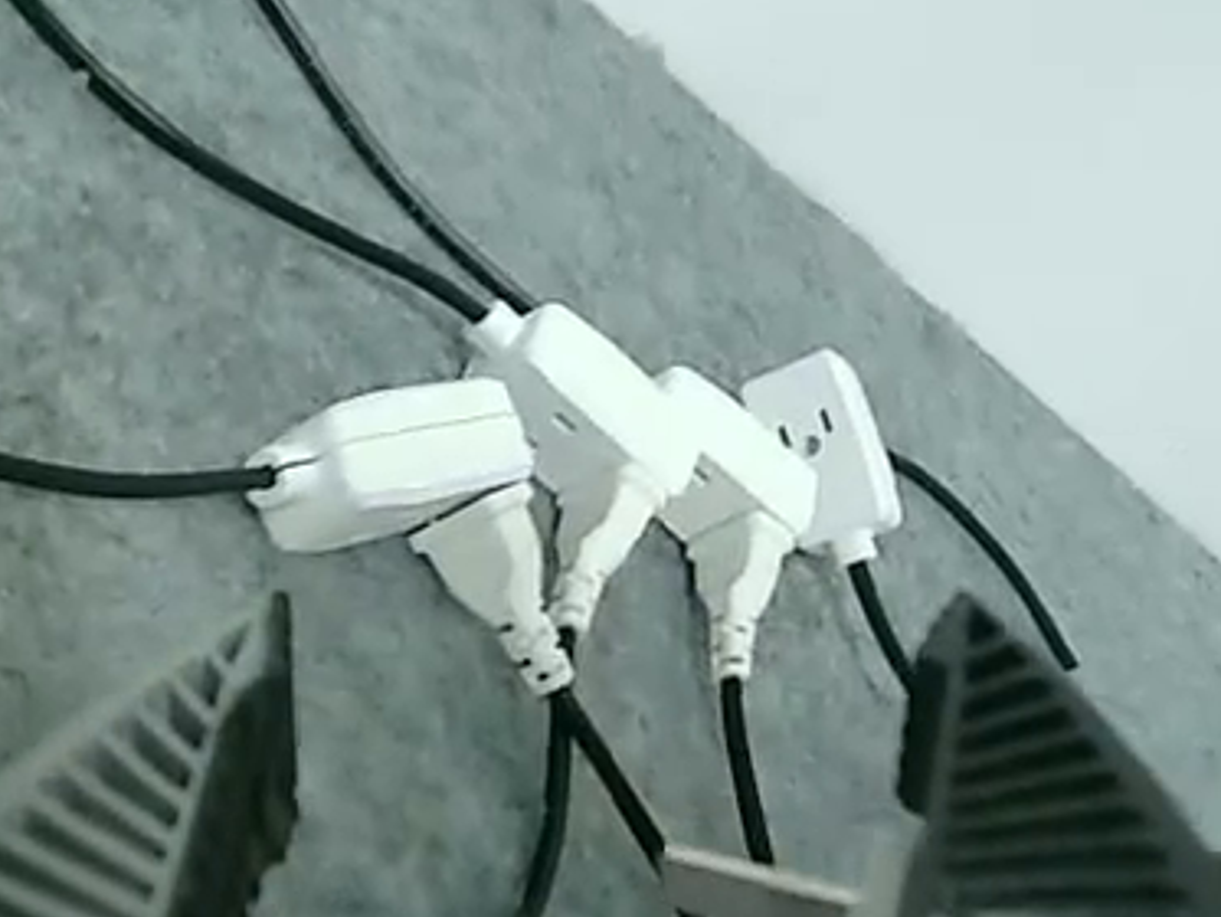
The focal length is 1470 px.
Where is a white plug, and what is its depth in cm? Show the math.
Position in the image: (816, 404)
Endpoints: (792, 365), (867, 558)
Size in pixels = √((867 - 792)² + (558 - 365)²) = 207 px
Actual size ≈ 5.6 cm
Depth = focal length · actual size / size in pixels = 1470 · 5.6 / 207 = 39.8 cm
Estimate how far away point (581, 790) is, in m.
0.29
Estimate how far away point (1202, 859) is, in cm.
8.7
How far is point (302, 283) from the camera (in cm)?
30.5
